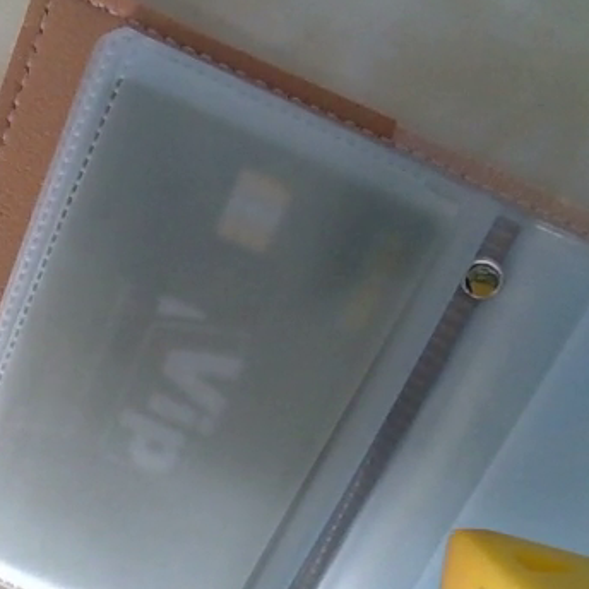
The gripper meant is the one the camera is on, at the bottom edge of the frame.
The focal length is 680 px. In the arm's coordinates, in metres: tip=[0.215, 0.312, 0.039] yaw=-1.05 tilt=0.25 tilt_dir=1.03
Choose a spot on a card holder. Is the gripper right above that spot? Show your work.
Card holder: at (249, 339)
Spot straight below the gripper: (228, 485)
Gap right in the picture: about 0.003 m
Gap up in the picture: about 0.026 m
Picture right, in the arm's axes = (cos(yaw), sin(yaw)) = (cos(-1.05), sin(-1.05)) = (0.498, -0.867)
Picture up, in the arm's axes = (-sin(yaw), cos(yaw)) = (0.867, 0.498)
Move = gap right * picture right + gap up * picture up = 0.003 * (0.498, -0.867) + 0.026 * (0.867, 0.498) = (0.024, 0.010) m
New position = tip + move = (0.215, 0.312) + (0.024, 0.010) = (0.239, 0.322) m
Distance to move = sqrt(0.024^2 + 0.010^2) = 0.026 m
Lined up (within 0.02 m)? 0.026 >= 0.02, so no
